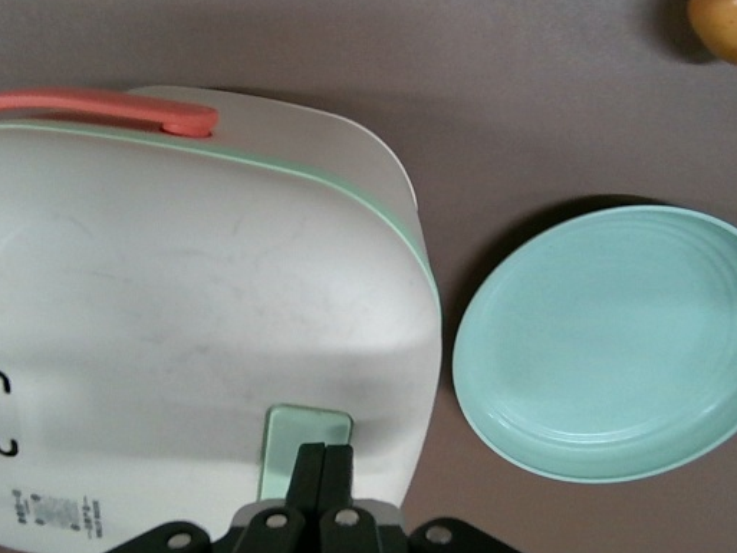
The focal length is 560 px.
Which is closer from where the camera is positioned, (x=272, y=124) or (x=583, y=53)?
(x=272, y=124)

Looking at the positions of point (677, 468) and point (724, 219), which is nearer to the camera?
point (724, 219)

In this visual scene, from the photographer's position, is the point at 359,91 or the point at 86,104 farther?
the point at 359,91

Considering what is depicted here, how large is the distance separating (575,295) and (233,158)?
246mm

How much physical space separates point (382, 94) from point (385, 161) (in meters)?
0.069

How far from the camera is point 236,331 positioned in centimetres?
15.2

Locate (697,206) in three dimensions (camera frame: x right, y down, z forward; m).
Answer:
(0.189, -0.041, 0.317)

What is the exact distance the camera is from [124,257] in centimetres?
14.6

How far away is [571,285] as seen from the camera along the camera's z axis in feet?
1.098

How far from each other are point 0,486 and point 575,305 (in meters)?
0.300

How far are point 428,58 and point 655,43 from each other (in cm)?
11.7

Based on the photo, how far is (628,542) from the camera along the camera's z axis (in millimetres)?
430

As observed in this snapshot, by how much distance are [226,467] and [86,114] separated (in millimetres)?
118

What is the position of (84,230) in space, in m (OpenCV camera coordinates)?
(-0.075, -0.012, 0.145)

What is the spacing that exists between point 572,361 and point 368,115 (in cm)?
20.2

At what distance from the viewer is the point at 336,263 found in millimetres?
151

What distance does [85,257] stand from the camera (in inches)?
5.74

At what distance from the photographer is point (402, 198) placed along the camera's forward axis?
0.229m

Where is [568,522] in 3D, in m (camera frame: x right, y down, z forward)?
(0.153, 0.188, 0.425)

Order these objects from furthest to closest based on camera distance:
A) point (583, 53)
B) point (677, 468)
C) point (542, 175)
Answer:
1. point (677, 468)
2. point (542, 175)
3. point (583, 53)

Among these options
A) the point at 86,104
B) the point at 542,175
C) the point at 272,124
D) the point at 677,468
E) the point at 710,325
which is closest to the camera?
the point at 86,104

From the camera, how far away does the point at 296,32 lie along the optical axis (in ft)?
0.948

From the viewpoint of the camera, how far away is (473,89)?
29.7cm
